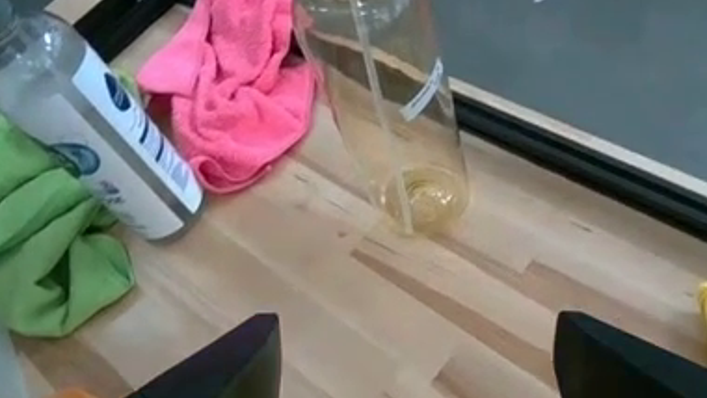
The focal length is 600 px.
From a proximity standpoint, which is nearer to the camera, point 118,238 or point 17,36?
point 17,36

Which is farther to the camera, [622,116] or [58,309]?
[622,116]

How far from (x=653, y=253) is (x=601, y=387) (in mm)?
359

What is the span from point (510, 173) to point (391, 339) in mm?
160

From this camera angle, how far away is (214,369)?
0.080 m

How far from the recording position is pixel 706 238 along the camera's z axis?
1.306 feet

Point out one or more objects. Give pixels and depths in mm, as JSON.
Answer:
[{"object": "white spray bottle", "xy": [90, 95], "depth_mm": 408}]

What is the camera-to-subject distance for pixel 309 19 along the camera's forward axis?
31.7cm

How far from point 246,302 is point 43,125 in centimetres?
18.8

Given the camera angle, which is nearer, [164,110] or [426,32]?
[426,32]

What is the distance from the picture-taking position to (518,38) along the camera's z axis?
180.6 centimetres

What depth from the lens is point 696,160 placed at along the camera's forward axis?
1.417m

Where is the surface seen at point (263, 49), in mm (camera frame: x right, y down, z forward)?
(-87, -144, 601)

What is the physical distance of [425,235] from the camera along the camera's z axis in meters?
0.460

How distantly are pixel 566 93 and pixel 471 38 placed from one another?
1.216 ft

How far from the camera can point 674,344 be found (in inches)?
14.45

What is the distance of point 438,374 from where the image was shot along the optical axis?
398 mm

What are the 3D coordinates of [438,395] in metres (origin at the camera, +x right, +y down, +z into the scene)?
(0.056, 0.129, 0.390)
